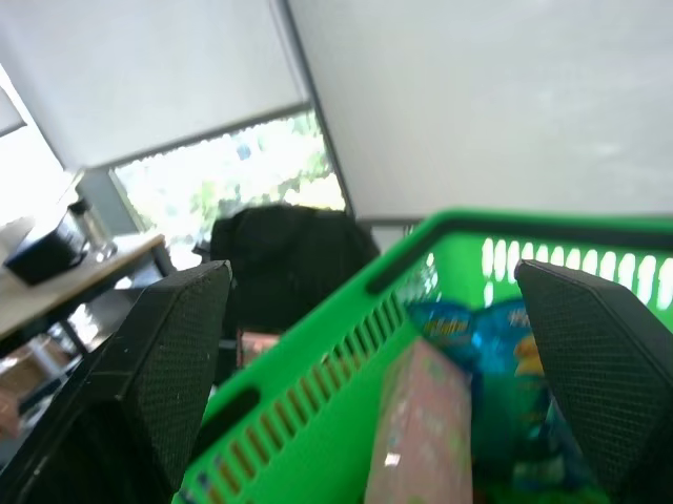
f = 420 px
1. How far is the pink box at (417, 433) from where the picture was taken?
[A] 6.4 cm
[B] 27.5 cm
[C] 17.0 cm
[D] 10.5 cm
[B] 27.5 cm
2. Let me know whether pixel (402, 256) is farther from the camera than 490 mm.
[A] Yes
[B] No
[B] No
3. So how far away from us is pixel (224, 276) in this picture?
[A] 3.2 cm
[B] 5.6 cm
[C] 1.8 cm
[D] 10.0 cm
[D] 10.0 cm
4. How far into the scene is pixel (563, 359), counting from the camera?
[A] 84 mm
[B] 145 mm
[A] 84 mm
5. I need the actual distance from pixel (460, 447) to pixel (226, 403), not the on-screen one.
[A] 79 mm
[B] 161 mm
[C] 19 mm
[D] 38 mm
[B] 161 mm
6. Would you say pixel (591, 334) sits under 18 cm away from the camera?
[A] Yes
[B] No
[A] Yes
